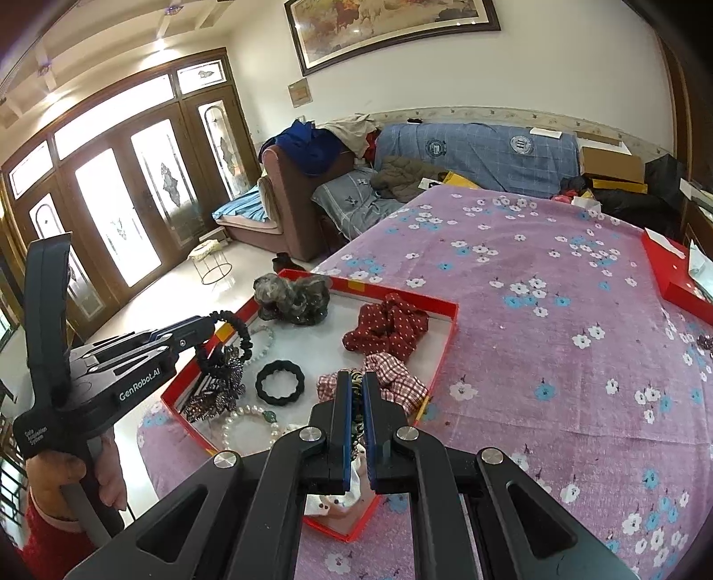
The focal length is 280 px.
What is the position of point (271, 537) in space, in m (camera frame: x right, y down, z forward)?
(-0.017, 0.048, 0.041)

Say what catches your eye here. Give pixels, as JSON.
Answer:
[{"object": "red sleeve", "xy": [43, 542]}]

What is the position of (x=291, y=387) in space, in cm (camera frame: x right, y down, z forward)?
(-6.3, 8.3, 27.5)

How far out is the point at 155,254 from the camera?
2684 millimetres

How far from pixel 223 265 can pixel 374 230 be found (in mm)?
2404

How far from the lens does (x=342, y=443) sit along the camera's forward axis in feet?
0.253

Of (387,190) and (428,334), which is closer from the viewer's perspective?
(428,334)

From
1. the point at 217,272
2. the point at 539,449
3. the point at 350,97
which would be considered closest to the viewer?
the point at 539,449

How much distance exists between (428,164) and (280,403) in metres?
1.769

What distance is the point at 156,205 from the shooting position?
249.3 centimetres

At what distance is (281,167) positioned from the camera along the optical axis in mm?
1556

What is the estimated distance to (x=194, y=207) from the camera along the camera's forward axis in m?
2.891

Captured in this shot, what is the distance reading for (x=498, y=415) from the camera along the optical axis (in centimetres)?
21.4

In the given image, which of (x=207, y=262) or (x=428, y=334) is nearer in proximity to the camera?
(x=428, y=334)

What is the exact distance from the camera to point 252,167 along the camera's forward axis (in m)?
3.260

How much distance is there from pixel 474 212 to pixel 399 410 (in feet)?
1.852

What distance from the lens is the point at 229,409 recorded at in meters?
0.258

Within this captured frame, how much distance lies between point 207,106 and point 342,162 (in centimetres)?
240.1
